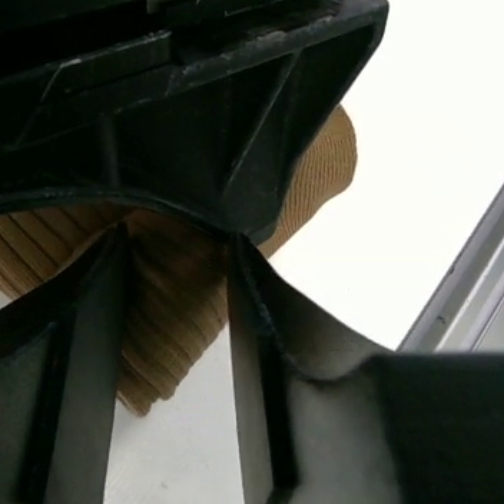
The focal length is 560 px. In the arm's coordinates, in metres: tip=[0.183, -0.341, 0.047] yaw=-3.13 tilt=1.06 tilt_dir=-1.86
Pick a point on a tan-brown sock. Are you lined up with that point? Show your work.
Tan-brown sock: at (178, 309)
Where the gripper would land if lowered vertically: (129, 242)
Gap right in the picture ~ 0.002 m
Gap up in the picture ~ -0.017 m
Picture right, in the arm's axes = (cos(yaw), sin(yaw)) = (cos(-3.13), sin(-3.13)) = (-1.000, -0.012)
Picture up, in the arm's axes = (-sin(yaw), cos(yaw)) = (0.012, -1.000)
Move = gap right * picture right + gap up * picture up = 0.002 * (-1.000, -0.012) + (-0.017) * (0.012, -1.000) = (-0.002, 0.017) m
New position = tip + move = (0.183, -0.341) + (-0.002, 0.017) = (0.181, -0.324) m
Distance to move = sqrt((-0.002)**2 + 0.017**2) = 0.017 m
Lined up (within 0.02 m)? 0.017 < 0.02, so yes
